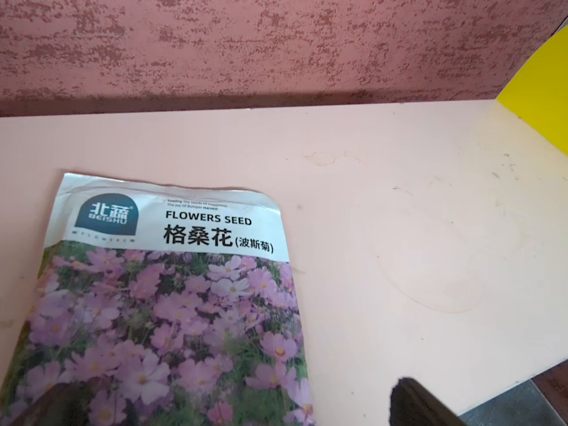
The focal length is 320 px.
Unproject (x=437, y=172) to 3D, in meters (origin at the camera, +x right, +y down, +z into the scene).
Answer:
(0.107, -0.027, 0.252)

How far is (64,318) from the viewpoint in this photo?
0.10 metres

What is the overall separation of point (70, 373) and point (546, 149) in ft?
1.27

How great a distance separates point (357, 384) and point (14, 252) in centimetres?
14.7

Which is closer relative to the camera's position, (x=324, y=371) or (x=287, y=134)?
(x=324, y=371)

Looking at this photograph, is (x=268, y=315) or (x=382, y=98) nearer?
(x=268, y=315)

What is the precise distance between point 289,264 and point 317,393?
5.3cm

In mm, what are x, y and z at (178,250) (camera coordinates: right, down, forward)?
(-48, 16, 140)

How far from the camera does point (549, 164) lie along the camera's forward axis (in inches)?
12.13

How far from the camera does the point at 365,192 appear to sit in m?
0.21

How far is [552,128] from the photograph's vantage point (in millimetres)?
335

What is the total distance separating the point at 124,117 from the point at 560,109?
36.9 centimetres

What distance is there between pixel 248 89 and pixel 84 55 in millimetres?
181

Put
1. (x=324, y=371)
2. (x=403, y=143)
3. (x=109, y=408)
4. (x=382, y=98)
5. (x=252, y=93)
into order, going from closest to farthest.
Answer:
(x=109, y=408) < (x=324, y=371) < (x=403, y=143) < (x=252, y=93) < (x=382, y=98)

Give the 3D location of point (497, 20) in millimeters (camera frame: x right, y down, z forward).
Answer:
(293, -254, 508)

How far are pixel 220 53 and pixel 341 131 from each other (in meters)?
0.17

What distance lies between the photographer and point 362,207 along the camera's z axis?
20.2cm

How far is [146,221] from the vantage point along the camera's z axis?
14.3 cm

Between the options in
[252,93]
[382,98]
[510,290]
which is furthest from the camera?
[382,98]

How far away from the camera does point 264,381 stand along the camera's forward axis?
11.9 cm

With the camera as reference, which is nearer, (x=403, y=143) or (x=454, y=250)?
(x=454, y=250)

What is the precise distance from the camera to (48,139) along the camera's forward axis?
0.518ft

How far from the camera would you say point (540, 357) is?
175mm
